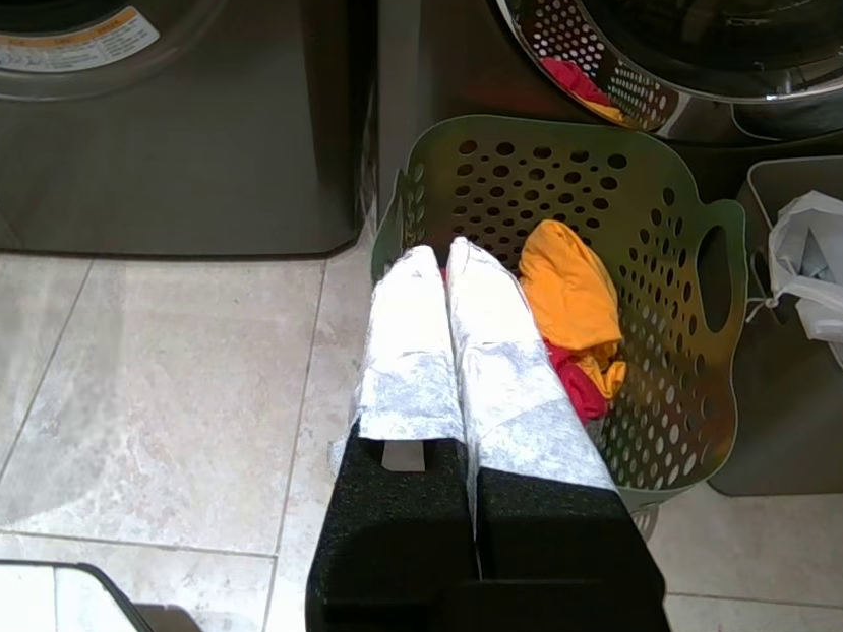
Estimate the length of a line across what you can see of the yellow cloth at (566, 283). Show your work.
Real size ≈ 21.0 cm
Edge pixels: (543, 221), (611, 397)
Size in the image = sqrt((611 - 543)^2 + (397 - 221)^2) = 189 px
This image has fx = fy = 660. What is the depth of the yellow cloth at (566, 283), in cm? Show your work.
Depth = focal length * real size / size in the image = 660 * 21.0 / 189 = 73.3 cm
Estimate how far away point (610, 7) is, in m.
0.57
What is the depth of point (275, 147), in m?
0.76
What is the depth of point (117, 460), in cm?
78.1
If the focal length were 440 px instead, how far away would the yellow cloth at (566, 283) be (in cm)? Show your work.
Depth = focal length * real size / size in the image = 440 * 21.0 / 189 = 48.9 cm
